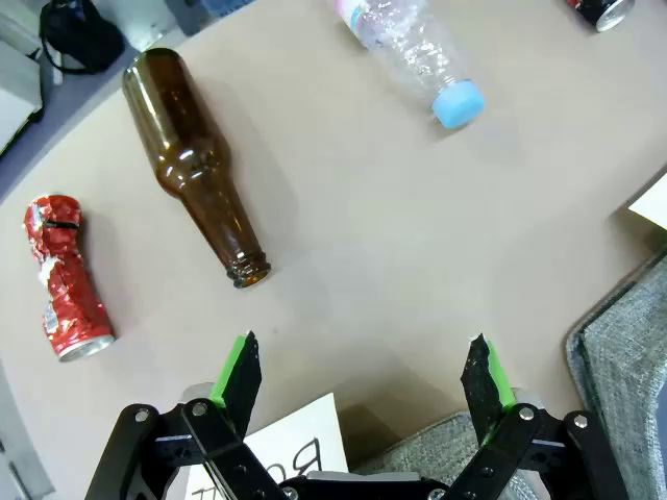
- Give me the range from the camera to the crushed shiny red metal can located at (66, 279).
- Approximately 24.0cm.
- Give me the depth of pixel (343, 371).
- Approximately 23.7cm.
- Pixel (89, 84) vs pixel (562, 184), which is nearer the lens?
- Pixel (562, 184).
- Depth of pixel (427, 419) from the viewer?
- Approximately 22.6cm.
- Find the real distance, not the image one, between the crushed shiny red metal can located at (66, 279) and pixel (89, 84).
- Approximately 160.4cm.
